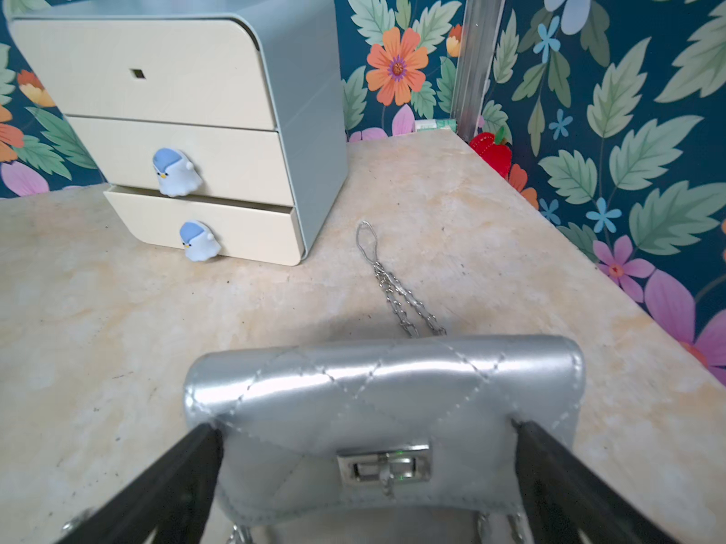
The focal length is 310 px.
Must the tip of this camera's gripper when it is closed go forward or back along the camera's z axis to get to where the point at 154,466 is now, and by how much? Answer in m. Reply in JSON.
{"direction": "back", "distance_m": 0.024}

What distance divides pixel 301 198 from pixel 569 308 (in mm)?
219

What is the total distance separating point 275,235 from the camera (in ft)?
0.796

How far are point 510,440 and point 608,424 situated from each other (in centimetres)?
13.1

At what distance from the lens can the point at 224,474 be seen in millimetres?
97

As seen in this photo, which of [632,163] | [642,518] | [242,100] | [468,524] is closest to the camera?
[642,518]

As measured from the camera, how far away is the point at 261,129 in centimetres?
18.8

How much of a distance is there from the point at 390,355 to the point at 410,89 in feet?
1.383

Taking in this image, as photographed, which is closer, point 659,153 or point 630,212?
point 659,153

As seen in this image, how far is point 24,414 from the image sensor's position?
182 millimetres

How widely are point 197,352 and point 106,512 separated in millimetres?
165

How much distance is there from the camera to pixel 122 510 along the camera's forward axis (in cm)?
6.0

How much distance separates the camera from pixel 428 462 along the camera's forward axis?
0.099 m

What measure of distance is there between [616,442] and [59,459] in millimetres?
311

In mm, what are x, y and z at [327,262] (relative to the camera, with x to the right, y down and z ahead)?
(-32, -8, 270)

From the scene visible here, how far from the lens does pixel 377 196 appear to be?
0.341m

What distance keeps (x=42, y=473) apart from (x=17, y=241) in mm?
261

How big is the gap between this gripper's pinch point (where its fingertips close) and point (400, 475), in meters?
0.020

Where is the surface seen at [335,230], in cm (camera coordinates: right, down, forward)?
(-2.8, -3.9, 30.0)

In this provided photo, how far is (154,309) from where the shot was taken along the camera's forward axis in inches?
9.28

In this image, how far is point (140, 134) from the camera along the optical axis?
0.208 m

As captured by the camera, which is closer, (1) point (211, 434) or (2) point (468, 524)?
(1) point (211, 434)

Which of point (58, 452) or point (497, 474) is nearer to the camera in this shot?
point (497, 474)

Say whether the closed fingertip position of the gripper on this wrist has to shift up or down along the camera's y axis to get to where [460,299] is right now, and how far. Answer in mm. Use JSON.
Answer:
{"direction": "up", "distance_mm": 29}

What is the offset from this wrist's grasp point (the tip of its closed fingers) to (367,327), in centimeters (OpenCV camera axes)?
(0.6, -1.1, 12.8)

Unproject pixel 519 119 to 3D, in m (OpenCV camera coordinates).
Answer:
(0.191, -0.175, 0.381)

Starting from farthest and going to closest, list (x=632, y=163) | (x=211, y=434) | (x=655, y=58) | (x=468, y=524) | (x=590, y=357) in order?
(x=632, y=163) → (x=655, y=58) → (x=590, y=357) → (x=468, y=524) → (x=211, y=434)
